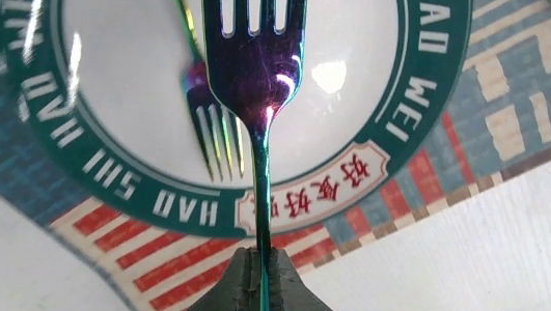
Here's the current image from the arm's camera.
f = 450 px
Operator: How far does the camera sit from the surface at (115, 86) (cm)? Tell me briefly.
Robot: It's about 21.3cm away.
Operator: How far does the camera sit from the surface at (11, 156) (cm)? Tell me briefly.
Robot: It's about 23.5cm away.
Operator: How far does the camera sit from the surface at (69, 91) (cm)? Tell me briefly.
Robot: It's about 20.8cm away.
